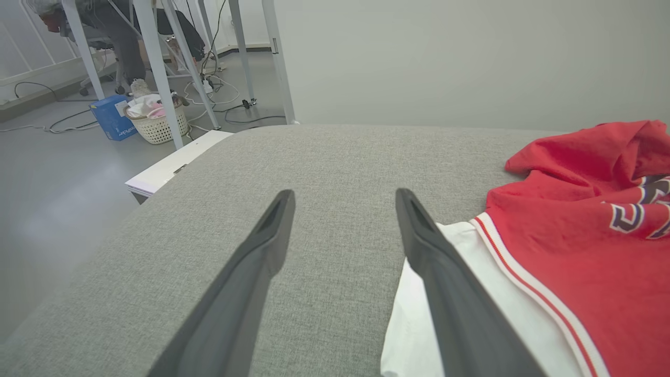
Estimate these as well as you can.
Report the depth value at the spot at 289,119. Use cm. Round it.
Roughly 74 centimetres from the viewpoint.
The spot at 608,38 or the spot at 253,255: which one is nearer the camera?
Should be the spot at 253,255.
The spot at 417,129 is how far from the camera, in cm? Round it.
It's 40 centimetres away.
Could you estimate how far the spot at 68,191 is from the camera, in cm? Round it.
I'd estimate 111 centimetres.
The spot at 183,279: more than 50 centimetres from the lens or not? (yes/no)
No.
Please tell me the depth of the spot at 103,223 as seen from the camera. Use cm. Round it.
Somewhere near 91 centimetres.
